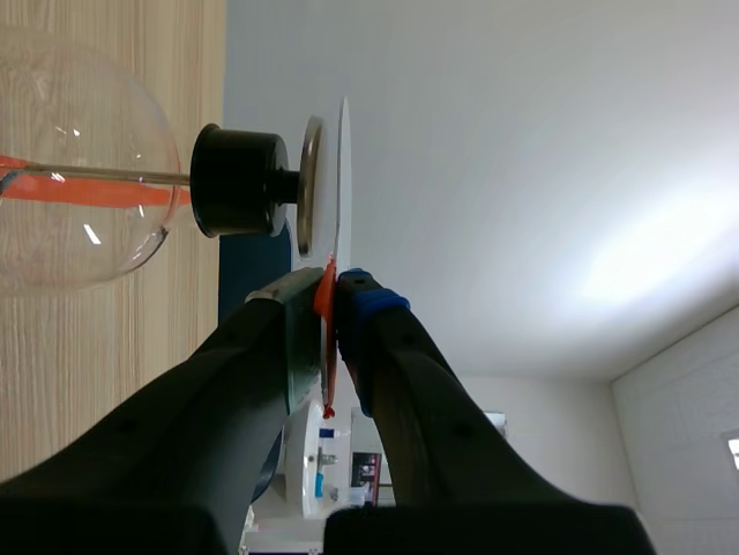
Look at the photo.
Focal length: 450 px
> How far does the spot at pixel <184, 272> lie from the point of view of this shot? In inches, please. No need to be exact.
~17 inches.
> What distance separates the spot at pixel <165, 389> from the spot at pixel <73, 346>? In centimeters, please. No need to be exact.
~25 centimeters.
